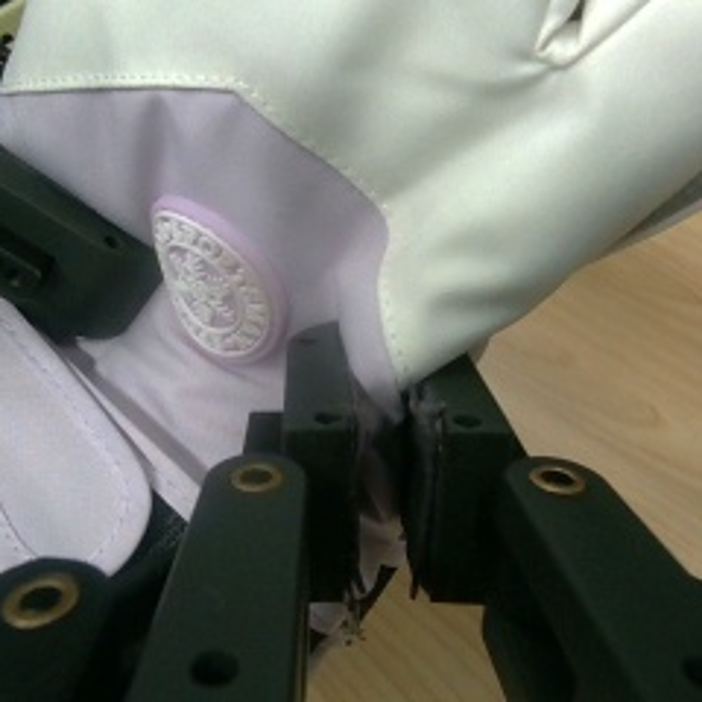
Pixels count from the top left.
In the real world, how long is the round embossed badge? 2.9cm
Work out how far the round embossed badge is from the camera's viewpoint. 9.9cm
